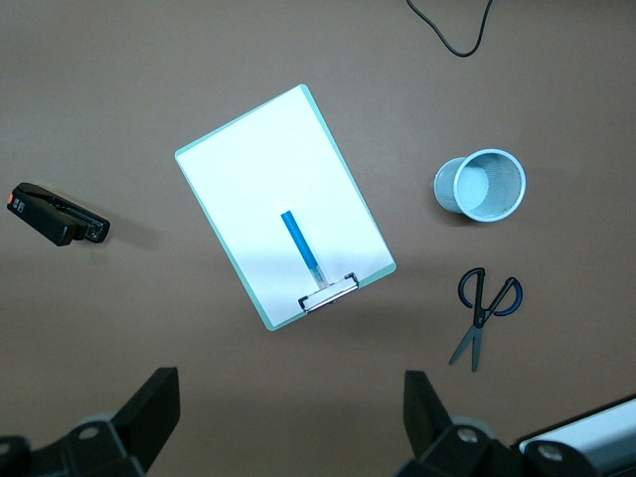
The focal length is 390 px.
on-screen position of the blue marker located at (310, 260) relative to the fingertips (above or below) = above
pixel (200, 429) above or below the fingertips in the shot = below
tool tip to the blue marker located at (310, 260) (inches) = 16.2
